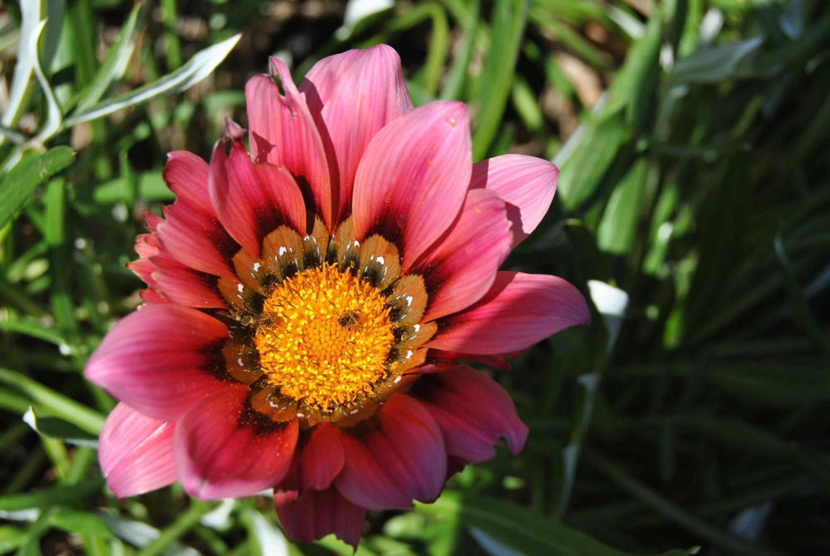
[INFO] depth of the yellow disc floret at pixel (323, 337): 18.6 centimeters
[INFO] depth to the pink petal at pixel (354, 104): 16.8 centimeters
[INFO] farther item, the green leaf at pixel (163, 84) vs the spot at pixel (187, 391): the green leaf at pixel (163, 84)
[INFO] camera depth of the spot at pixel (468, 208): 16.5 centimeters
[INFO] farther from viewpoint the spot at pixel (421, 434) vs the spot at pixel (321, 321): the spot at pixel (321, 321)
